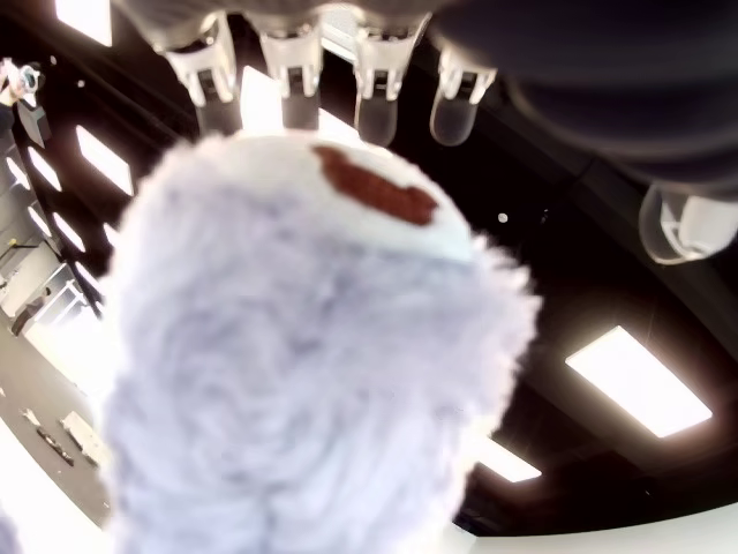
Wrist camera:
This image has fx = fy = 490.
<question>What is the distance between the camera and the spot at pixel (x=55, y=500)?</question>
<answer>It's roughly 33.6 centimetres from the lens.</answer>
